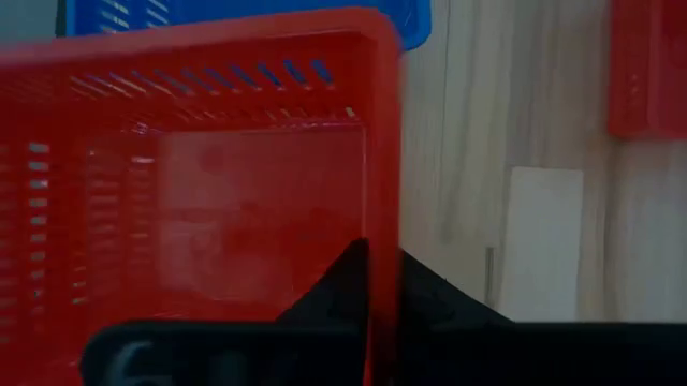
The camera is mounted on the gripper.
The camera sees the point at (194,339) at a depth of 3.4 cm.
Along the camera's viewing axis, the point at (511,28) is 22.4 cm out.
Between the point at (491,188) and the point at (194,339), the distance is 22.0 cm.
